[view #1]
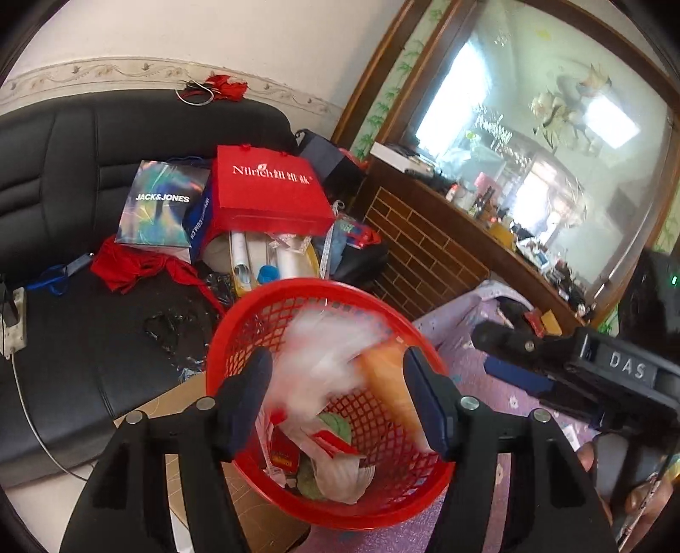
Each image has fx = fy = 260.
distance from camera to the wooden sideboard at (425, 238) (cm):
99.4
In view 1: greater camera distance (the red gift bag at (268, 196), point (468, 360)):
red gift bag at (268, 196)
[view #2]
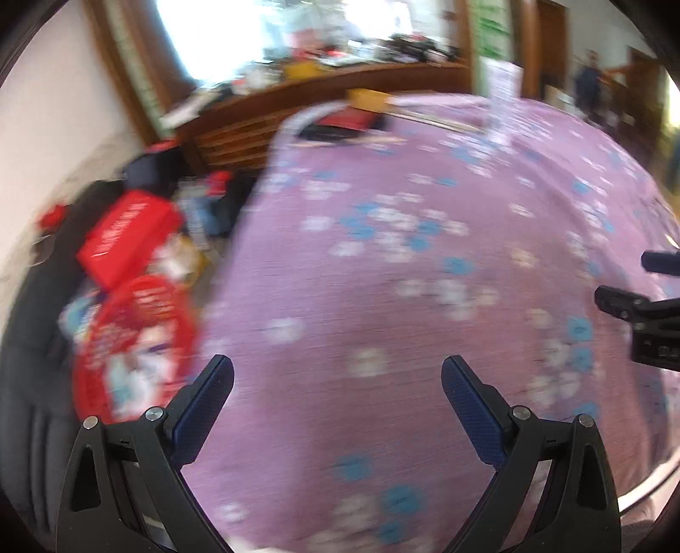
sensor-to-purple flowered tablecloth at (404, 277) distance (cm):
23.1
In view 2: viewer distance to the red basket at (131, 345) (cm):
27.5
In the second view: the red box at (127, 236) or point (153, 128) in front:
red box at (127, 236)
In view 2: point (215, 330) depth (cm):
23.1
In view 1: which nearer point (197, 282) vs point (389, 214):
point (197, 282)
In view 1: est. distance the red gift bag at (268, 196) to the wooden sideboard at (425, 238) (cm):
63.1
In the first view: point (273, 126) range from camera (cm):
90.5
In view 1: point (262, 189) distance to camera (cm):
67.3
